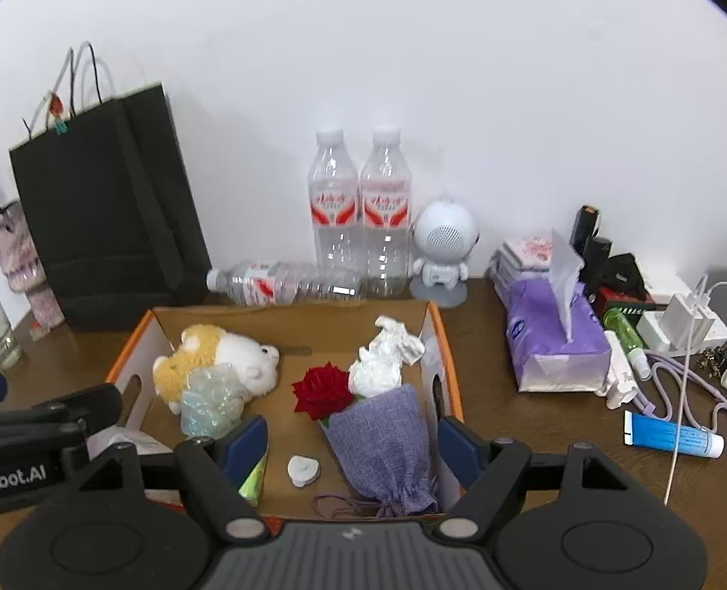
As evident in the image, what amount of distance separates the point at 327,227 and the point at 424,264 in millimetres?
143

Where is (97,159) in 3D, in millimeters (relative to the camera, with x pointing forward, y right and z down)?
(326, -310, -172)

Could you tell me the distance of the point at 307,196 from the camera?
0.486 meters

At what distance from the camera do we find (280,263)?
18.48 inches

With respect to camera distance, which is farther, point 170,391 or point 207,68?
point 207,68

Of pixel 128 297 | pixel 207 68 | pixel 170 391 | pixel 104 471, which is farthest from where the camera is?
pixel 128 297

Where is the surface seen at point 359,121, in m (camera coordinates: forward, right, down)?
(0.424, -0.003, -0.220)

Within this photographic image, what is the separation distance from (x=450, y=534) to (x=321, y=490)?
267mm

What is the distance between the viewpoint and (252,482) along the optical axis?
26.5 cm

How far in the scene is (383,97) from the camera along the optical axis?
15.90 inches

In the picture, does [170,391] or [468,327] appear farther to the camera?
[468,327]

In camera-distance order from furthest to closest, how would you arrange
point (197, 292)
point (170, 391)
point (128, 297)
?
1. point (197, 292)
2. point (128, 297)
3. point (170, 391)

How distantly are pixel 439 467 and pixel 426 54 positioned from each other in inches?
17.54

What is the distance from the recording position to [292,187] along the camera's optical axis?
18.85 inches

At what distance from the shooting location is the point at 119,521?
4.5 cm

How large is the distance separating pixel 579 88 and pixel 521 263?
0.266 metres

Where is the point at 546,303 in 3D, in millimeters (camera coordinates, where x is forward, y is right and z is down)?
(364, 200, 5)

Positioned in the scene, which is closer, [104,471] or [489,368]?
[104,471]

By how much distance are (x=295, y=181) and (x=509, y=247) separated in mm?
302

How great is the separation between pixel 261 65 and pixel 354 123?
0.143 meters

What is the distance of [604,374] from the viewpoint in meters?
0.318

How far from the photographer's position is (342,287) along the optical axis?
0.432 metres

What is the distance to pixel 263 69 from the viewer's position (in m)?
0.380
